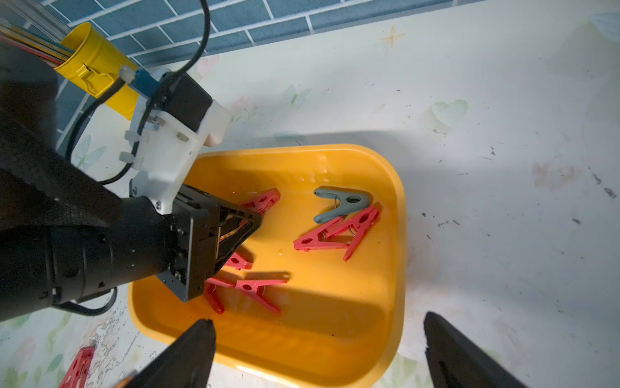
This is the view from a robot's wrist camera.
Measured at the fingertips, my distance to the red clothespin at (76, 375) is 371 mm.
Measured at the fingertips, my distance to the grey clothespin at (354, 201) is 146 mm.
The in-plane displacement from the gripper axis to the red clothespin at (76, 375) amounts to 294 mm left and 210 mm down.
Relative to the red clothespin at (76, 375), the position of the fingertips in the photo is higher.
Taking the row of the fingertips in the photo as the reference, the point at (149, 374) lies below it.
